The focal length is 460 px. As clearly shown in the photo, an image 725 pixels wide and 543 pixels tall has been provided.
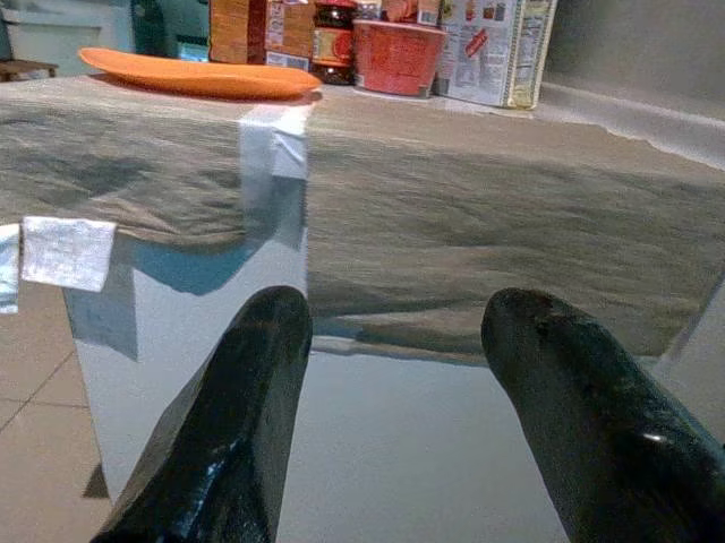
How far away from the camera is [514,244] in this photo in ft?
1.114

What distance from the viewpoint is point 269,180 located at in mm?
319

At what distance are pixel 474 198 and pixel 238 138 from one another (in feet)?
0.547

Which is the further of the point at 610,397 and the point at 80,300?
the point at 80,300

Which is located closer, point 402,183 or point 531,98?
point 402,183

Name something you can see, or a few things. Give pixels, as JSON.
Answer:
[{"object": "plate", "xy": [198, 77]}]

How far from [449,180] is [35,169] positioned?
11.20 inches

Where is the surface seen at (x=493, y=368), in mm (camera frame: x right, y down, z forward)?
(29, 23, 103)

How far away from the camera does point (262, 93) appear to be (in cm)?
38.0

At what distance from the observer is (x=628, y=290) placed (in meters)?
0.358

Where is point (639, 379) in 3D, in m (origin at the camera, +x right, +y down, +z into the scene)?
(0.039, 0.016, 0.065)

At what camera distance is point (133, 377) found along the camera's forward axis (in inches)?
16.81

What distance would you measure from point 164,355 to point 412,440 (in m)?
0.251

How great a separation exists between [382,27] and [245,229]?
1.166 feet

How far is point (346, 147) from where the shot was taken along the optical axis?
30.8 centimetres

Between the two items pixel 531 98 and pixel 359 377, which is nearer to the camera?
pixel 359 377

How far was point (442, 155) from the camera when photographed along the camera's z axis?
1.019 feet

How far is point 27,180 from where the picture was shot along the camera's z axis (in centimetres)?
31.6
